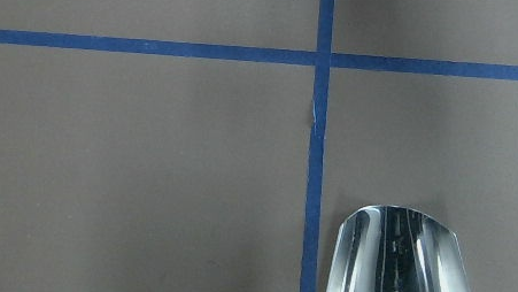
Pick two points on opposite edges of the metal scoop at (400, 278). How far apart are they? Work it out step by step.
Actual size ~ 8.4 cm
Endpoints: (329, 278), (465, 278)
Apparent size = 465 - 329 = 136 px
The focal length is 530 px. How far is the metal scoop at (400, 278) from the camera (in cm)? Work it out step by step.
Depth = focal length * actual size / apparent size = 530 * 8.4 / 136 = 32.7 cm
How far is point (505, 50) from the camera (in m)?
0.36
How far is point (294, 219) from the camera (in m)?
0.34
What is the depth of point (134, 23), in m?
0.37
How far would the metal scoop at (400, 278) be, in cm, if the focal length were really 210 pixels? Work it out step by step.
Depth = focal length * actual size / apparent size = 210 * 8.4 / 136 = 13.0 cm
